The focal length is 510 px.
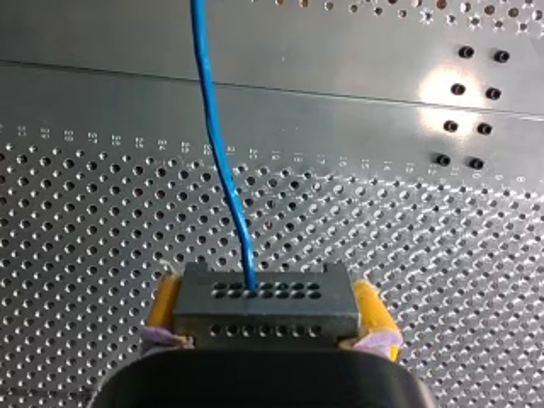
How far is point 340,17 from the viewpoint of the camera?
422 mm

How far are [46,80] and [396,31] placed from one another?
292mm

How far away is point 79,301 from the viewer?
0.485 meters

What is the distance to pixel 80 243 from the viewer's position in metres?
0.469

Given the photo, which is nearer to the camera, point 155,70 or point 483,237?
point 155,70

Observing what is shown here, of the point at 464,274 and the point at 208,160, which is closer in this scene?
the point at 208,160

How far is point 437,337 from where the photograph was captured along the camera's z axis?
1.668ft

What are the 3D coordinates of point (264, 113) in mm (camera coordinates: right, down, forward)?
(-7, -78, 441)

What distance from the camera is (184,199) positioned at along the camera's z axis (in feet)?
1.518

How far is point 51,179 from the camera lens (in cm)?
45.1

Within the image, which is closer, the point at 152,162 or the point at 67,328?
the point at 152,162

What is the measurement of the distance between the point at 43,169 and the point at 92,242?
3.05 inches

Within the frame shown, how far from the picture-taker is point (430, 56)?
43.2 centimetres

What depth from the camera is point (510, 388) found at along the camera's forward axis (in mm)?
526

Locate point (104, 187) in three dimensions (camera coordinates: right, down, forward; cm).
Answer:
(-14.9, -1.4, 45.4)

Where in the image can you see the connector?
[264,301]

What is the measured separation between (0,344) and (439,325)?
0.431 metres

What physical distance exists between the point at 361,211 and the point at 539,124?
0.168 metres
